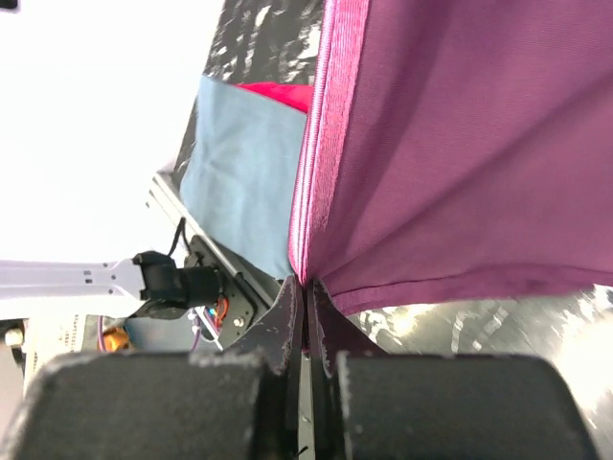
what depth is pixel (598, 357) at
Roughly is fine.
Approximately 27 centimetres
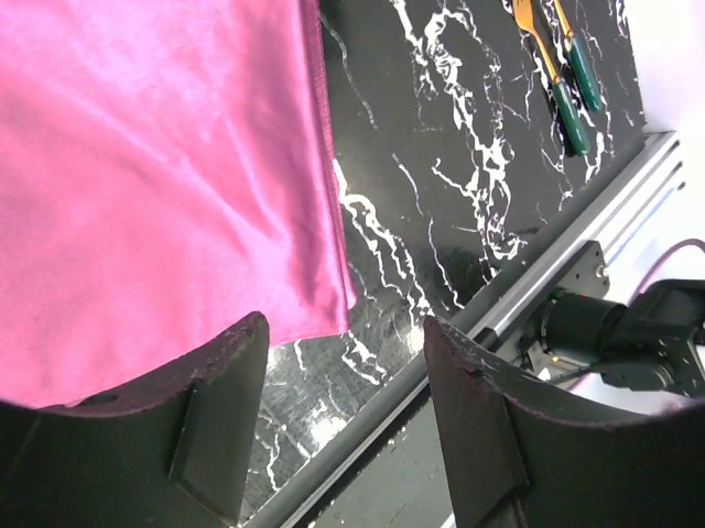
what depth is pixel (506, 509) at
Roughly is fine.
Approximately 7 centimetres
